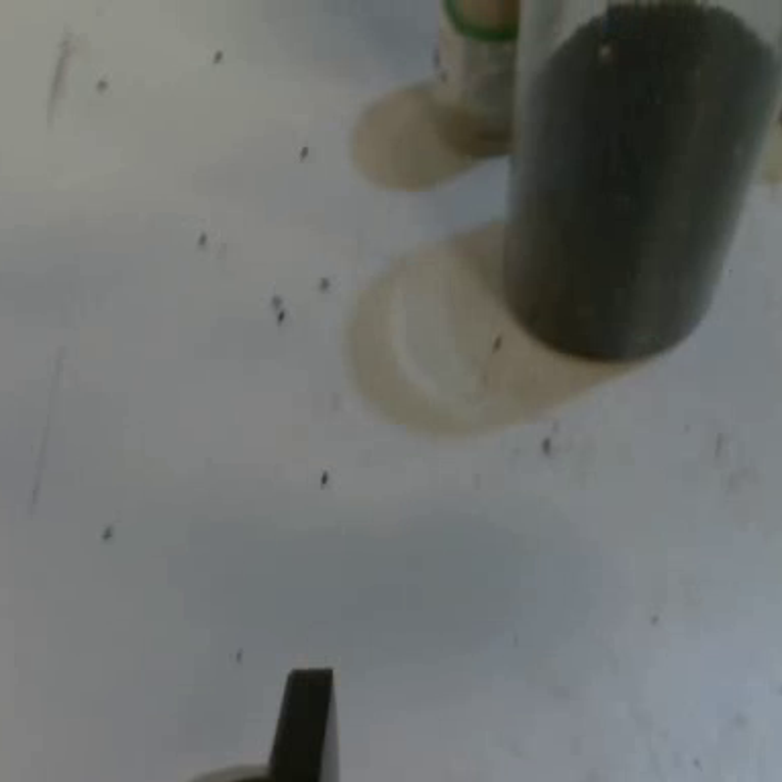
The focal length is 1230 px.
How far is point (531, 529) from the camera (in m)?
0.36
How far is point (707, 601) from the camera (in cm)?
34.6
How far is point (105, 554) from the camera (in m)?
0.37
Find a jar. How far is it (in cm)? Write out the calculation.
Pixel: (631, 184)
Edges: (510, 168), (751, 183)
Size in the image = sqrt((751 - 510)**2 + (183 - 168)**2) = 241 px
True size ~ 6.1 cm
Distance = focal length * true size / size in the image = 1230 * 6.1 / 241 = 31.1 cm
